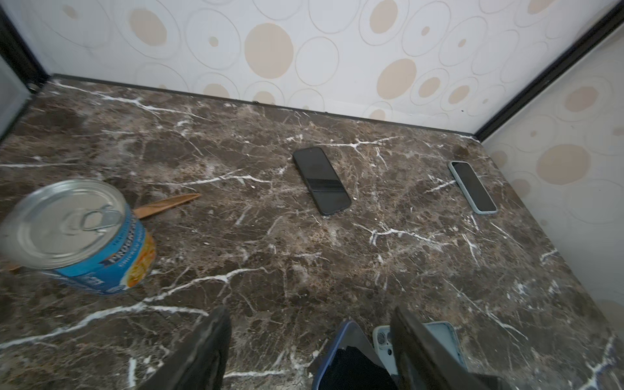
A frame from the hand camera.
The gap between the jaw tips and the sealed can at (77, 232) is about 238 mm.
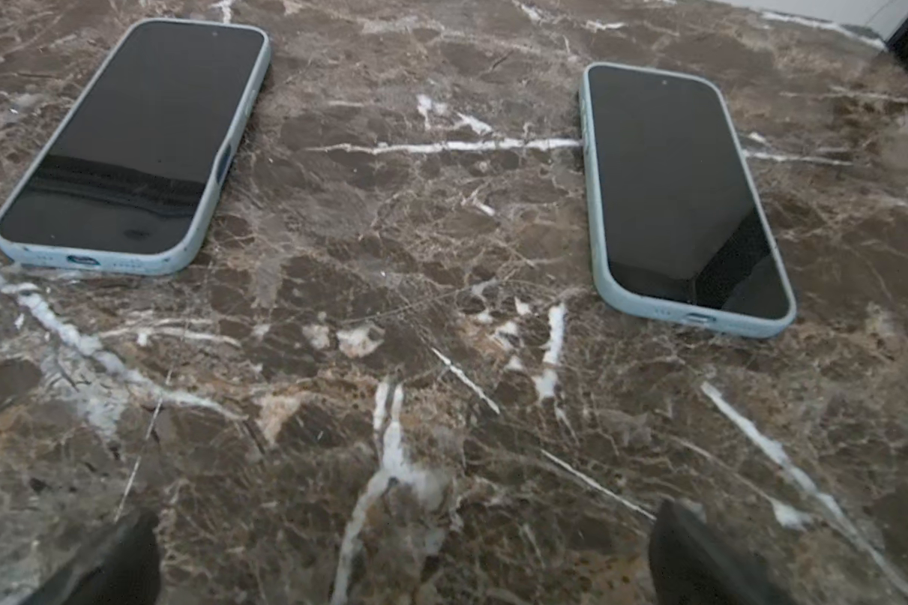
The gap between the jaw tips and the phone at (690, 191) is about 197 mm.
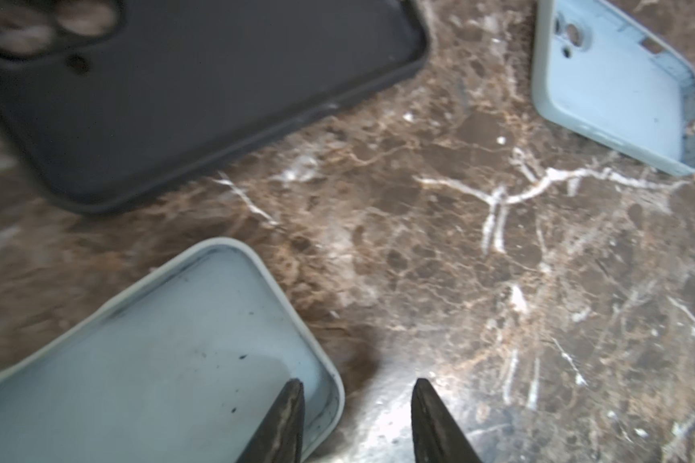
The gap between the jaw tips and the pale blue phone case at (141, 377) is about 69 mm.
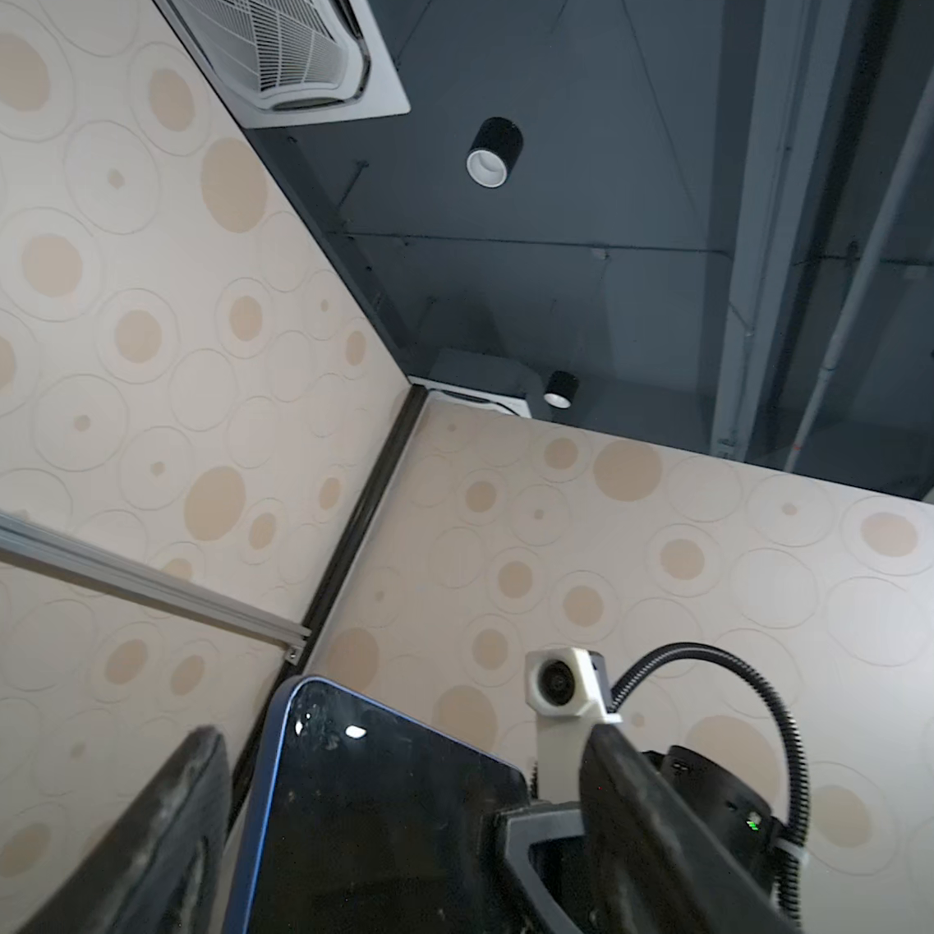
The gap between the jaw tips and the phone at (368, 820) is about 81 mm.
